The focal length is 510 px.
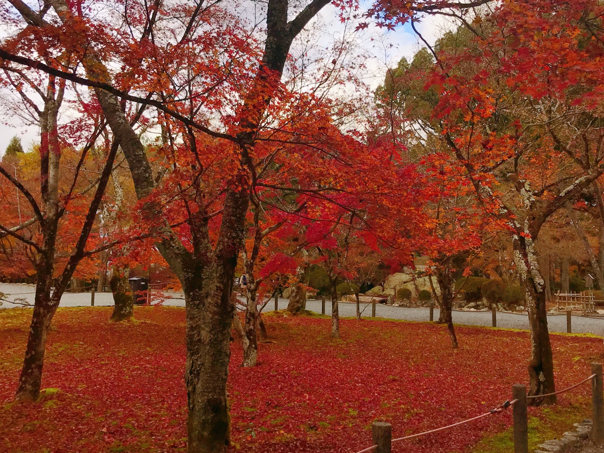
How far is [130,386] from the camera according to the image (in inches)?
372

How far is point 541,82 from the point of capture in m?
6.20

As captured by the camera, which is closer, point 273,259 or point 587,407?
point 587,407

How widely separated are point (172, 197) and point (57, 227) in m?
2.73

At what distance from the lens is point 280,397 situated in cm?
881

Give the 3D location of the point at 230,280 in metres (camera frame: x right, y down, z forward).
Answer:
(-0.76, 0.57, 5.70)

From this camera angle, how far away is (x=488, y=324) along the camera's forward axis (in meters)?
21.2

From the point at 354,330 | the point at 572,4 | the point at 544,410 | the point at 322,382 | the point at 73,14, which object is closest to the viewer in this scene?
the point at 572,4

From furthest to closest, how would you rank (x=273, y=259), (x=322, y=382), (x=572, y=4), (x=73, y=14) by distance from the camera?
(x=273, y=259), (x=322, y=382), (x=73, y=14), (x=572, y=4)

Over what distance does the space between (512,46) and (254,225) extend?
920 cm

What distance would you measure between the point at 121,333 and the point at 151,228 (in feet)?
34.8

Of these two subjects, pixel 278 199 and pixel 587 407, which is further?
pixel 278 199

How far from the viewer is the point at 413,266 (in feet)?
57.8

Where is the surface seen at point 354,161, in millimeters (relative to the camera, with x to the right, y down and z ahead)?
(836, -1019, 7984)

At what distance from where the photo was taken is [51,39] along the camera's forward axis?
5.01m

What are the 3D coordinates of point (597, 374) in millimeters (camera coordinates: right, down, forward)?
(3998, 2001, 6778)

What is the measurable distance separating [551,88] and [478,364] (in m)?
8.50

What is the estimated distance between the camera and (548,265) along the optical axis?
2645 cm

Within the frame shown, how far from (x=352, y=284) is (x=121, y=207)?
17.9 metres

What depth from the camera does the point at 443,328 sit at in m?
19.1

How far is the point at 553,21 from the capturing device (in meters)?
4.45

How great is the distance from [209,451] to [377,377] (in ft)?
18.5

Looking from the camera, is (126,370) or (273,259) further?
(273,259)
